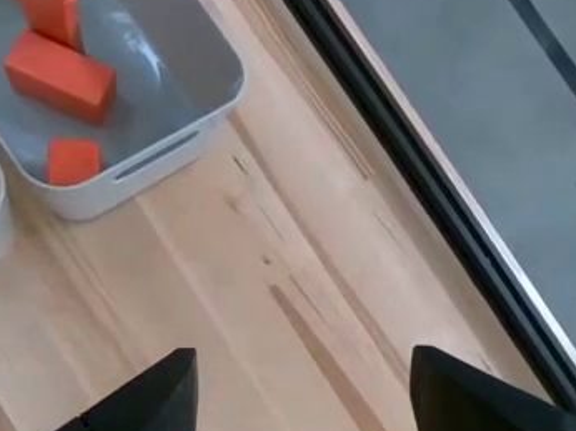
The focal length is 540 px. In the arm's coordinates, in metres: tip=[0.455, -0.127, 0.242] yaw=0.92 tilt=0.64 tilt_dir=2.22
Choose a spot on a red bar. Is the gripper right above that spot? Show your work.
Red bar: pixel (59, 75)
Spot straight below the gripper: (199, 401)
Gap right in the image: about -0.099 m
Gap up in the image: about 0.197 m
Image right, in the arm's axes = (cos(yaw), sin(yaw)) = (cos(0.92), sin(0.92)) = (0.606, 0.796)
Image up, in the arm's axes = (-sin(yaw), cos(yaw)) = (-0.796, 0.606)
Move = gap right * image right + gap up * image up = -0.099 * (0.606, 0.796) + 0.197 * (-0.796, 0.606) = (-0.217, 0.041) m
Target = tip + move = (0.455, -0.127) + (-0.217, 0.041) = (0.238, -0.086) m
Distance to move = sqrt((-0.217)^2 + 0.041^2) = 0.221 m
Lined up (within 0.02 m)? 0.221 >= 0.02, so no
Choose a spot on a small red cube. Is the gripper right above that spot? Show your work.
Small red cube: pixel (72, 160)
Spot straight below the gripper: (199, 401)
Gap right in the image: about -0.087 m
Gap up in the image: about 0.145 m
Image right, in the arm's axes = (cos(yaw), sin(yaw)) = (cos(0.92), sin(0.92)) = (0.606, 0.796)
Image up, in the arm's axes = (-sin(yaw), cos(yaw)) = (-0.796, 0.606)
Move = gap right * image right + gap up * image up = -0.087 * (0.606, 0.796) + 0.145 * (-0.796, 0.606) = (-0.168, 0.019) m
Target = tip + move = (0.455, -0.127) + (-0.168, 0.019) = (0.287, -0.108) m
Distance to move = sqrt((-0.168)^2 + 0.019^2) = 0.169 m
Lined up (within 0.02 m)? 0.169 >= 0.02, so no
